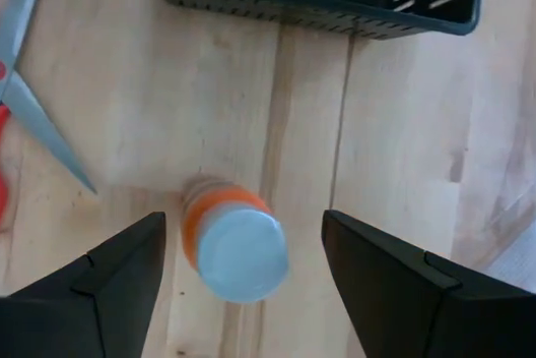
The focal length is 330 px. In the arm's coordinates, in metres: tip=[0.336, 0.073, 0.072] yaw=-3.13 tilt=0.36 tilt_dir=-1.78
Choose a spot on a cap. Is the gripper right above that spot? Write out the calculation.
Cap: at (242, 258)
Where the gripper would land: (251, 230)
Gap right in the image ≈ -0.006 m
Gap up in the image ≈ -0.005 m
Image right, in the arm's axes = (cos(yaw), sin(yaw)) = (cos(-3.13), sin(-3.13)) = (-1.000, -0.012)
Image up, in the arm's axes = (-sin(yaw), cos(yaw)) = (0.012, -1.000)
Move = gap right × image right + gap up × image up = -0.006 × (-1.000, -0.012) + (-0.005) × (0.012, -1.000) = (0.006, 0.005) m
Target = tip + move = (0.336, 0.073) + (0.006, 0.005) = (0.342, 0.078) m
Length of the move = √(0.006² + 0.005²) = 0.008 m
Lined up (within 0.02 m)? 0.008 < 0.02, so yes
